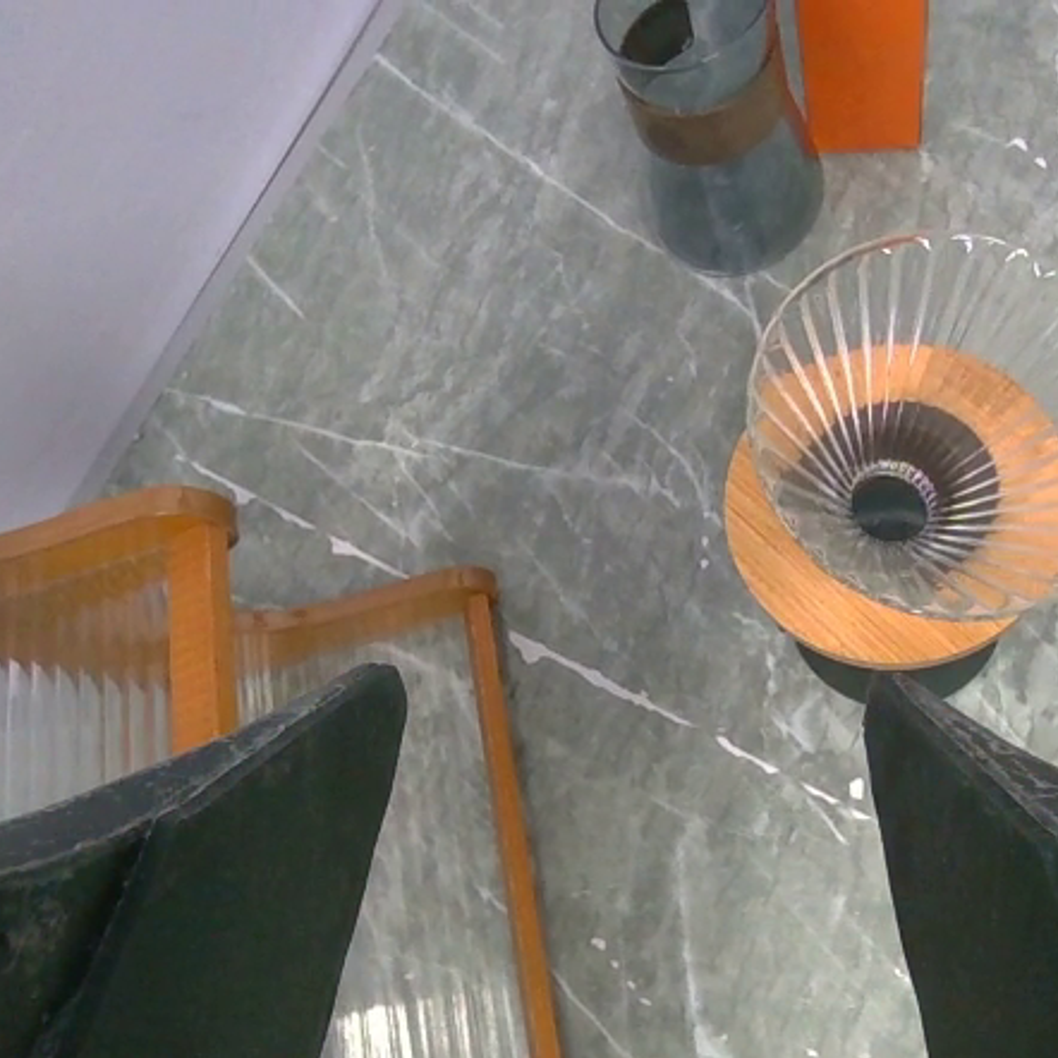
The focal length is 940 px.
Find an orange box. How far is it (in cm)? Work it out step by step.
Location: (865, 46)
Endpoints: (805, 76), (925, 76)
Span in pixels = 925 - 805 = 120 px
True span: about 5.4 cm
Distance = focal length * true span / span in pixels = 940 * 5.4 / 120 = 42.3 cm
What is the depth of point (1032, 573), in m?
0.257
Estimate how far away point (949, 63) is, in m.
0.477
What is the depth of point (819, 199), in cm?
46.7
